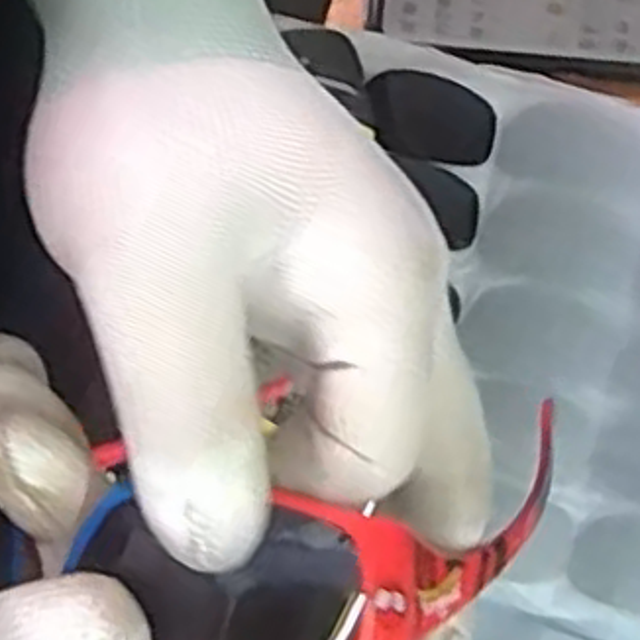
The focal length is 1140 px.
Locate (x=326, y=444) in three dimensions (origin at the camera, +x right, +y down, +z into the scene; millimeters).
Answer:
(1, 24, 220)

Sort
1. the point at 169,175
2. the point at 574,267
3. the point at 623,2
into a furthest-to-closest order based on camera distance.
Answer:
1. the point at 623,2
2. the point at 574,267
3. the point at 169,175

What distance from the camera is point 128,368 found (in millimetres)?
201

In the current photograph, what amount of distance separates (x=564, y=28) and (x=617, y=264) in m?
0.163

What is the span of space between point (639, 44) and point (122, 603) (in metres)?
0.404

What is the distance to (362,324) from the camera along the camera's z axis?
0.703 ft

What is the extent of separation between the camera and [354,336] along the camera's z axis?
0.215 m

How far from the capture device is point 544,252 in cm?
41.8

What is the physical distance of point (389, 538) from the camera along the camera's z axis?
0.222 m

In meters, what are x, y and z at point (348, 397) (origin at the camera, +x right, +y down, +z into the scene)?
(0.005, 0.015, 0.218)

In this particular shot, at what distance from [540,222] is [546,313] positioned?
3.3 centimetres

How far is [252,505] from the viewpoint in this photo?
20.9 cm

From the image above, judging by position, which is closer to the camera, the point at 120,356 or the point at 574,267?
the point at 120,356

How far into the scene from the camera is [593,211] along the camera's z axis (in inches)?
16.39

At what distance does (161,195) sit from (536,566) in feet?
0.869

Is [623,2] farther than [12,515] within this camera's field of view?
Yes

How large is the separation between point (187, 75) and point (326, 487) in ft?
0.269

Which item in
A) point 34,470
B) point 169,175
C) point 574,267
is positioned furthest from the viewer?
point 574,267

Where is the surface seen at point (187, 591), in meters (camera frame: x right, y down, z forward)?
(-0.027, 0.054, 0.234)

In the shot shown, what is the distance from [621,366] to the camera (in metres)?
0.414

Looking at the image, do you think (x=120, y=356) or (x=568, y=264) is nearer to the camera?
(x=120, y=356)

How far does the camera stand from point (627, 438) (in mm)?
413

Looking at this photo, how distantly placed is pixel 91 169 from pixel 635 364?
0.265 metres
